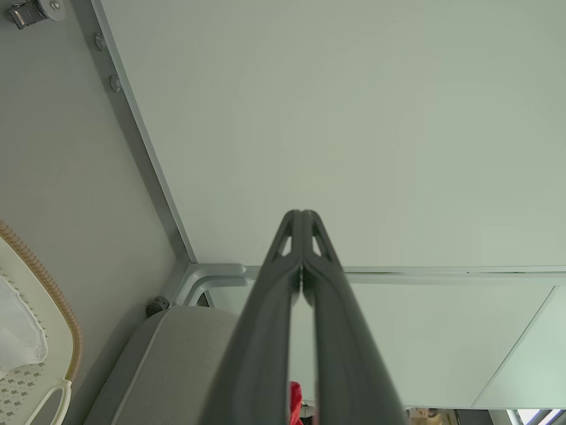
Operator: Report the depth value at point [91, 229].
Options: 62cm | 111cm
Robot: 62cm
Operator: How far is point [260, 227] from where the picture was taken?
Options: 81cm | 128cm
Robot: 81cm
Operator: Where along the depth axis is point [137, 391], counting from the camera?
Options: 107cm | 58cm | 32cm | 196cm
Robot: 58cm
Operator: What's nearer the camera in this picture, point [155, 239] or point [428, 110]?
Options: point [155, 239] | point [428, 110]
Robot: point [428, 110]
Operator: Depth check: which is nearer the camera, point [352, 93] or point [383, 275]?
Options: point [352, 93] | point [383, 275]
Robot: point [352, 93]
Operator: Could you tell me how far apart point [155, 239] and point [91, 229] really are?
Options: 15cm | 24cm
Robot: 24cm
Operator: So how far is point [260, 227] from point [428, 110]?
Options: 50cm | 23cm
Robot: 50cm
